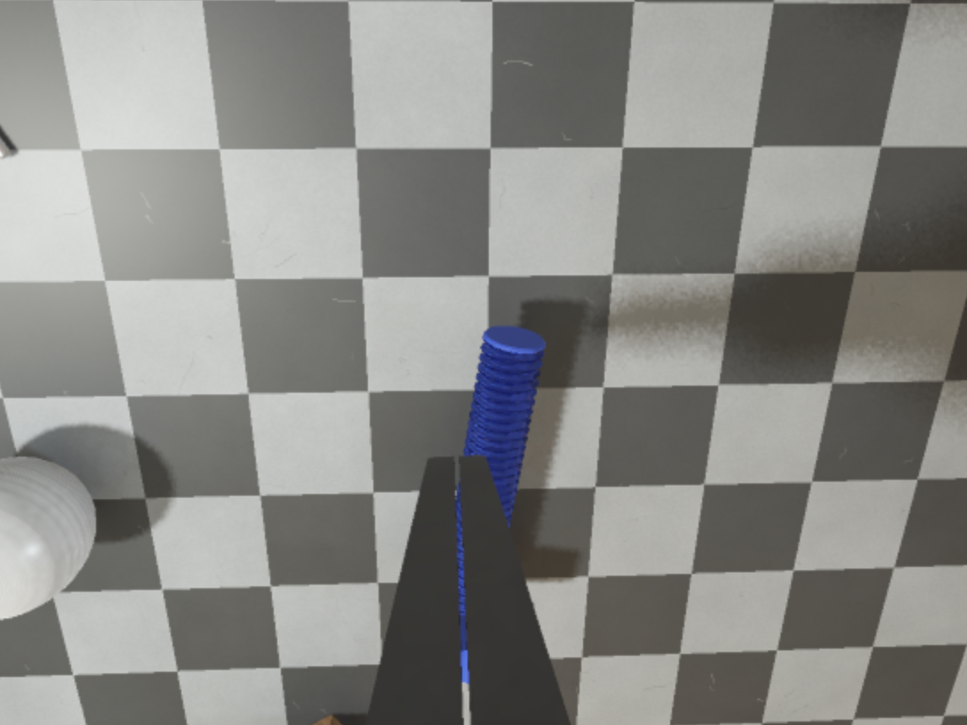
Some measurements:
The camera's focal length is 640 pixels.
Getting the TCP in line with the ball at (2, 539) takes 10.7 centimeters left and 3.5 centimeters down.
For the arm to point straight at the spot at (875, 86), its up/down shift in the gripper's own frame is 6.5 centimeters up.
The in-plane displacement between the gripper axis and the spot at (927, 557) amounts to 15.5 centimeters right and 8.0 centimeters down.
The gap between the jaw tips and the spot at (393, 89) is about 9.1 centimeters.
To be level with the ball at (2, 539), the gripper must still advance 2.2 centimeters.
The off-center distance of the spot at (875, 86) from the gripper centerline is 10.6 centimeters right.
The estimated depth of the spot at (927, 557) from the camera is 20.7 centimeters.
